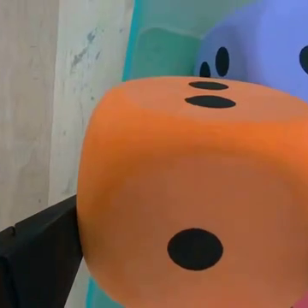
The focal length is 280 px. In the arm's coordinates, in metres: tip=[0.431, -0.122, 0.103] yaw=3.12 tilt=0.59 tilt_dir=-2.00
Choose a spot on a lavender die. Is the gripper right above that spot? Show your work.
Lavender die: pixel (287, 63)
Spot straight below the gripper: (195, 202)
Error right in the image ≈ 0.053 m
Error up in the image ≈ 0.069 m
Image right, in the arm's axes = (cos(yaw), sin(yaw)) = (cos(3.12), sin(3.12)) = (-1.000, 0.022)
Image up, in the arm's axes = (-sin(yaw), cos(yaw)) = (-0.022, -1.000)
Move = error right × image right + error up × image up = 0.053 × (-1.000, 0.022) + 0.069 × (-0.022, -1.000) = (-0.055, -0.068) m
Target = tip + move = (0.431, -0.122) + (-0.055, -0.068) = (0.376, -0.190) m
Length of the move = √((-0.055)² + (-0.068)²) = 0.087 m
Lined up (within 0.02 m)? 0.087 ≥ 0.02, so no
